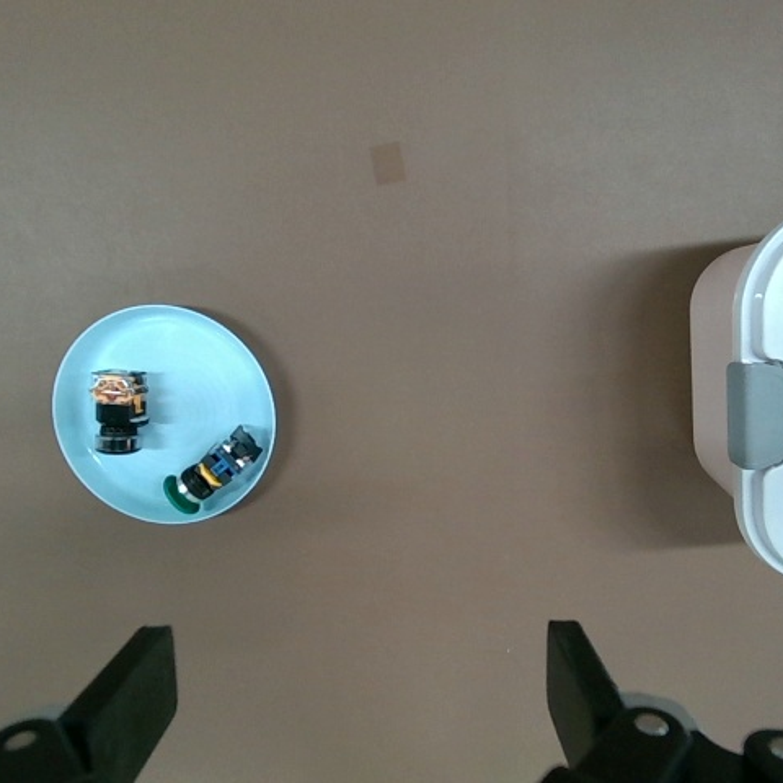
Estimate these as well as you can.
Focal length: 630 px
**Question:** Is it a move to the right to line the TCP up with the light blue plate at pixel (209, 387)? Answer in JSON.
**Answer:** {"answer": false}

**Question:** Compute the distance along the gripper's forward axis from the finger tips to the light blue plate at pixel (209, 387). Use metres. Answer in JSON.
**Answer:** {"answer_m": 0.368}

